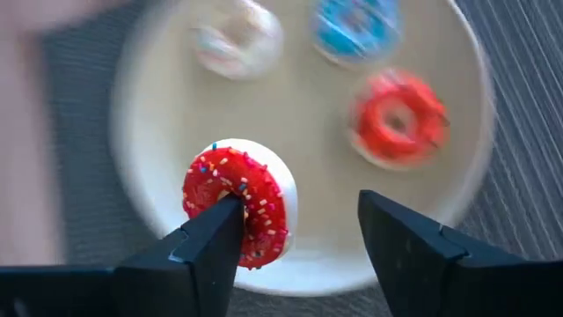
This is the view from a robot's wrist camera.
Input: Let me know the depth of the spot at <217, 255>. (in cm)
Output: 7.2 cm
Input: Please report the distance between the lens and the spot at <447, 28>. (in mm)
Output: 143 mm
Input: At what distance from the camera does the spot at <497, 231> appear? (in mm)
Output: 148 mm
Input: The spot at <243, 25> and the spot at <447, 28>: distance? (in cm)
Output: 10.7 cm
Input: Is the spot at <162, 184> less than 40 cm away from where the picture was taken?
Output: Yes
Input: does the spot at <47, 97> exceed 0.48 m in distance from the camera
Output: No
